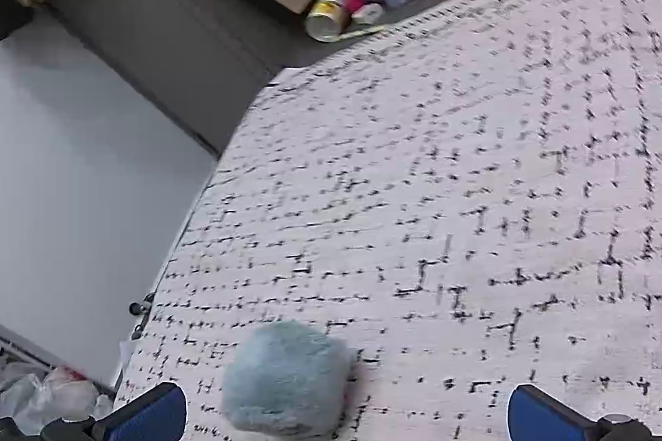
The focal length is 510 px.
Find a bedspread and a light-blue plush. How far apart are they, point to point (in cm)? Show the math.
Bedspread: pixel (572, 180), depth ≈ 30.3 cm
Light-blue plush: pixel (283, 385), depth ≈ 30.2 cm
Difference across the image ≈ 22.6 cm
Depth difference = 30.3 − 30.2 = 0.1 cm
Total distance = √(difference across the image² + depth difference²) = √(22.6² + 0.1²) = 22.6 cm
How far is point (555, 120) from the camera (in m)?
0.344
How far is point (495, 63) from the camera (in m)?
0.431
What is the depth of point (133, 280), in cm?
155.9
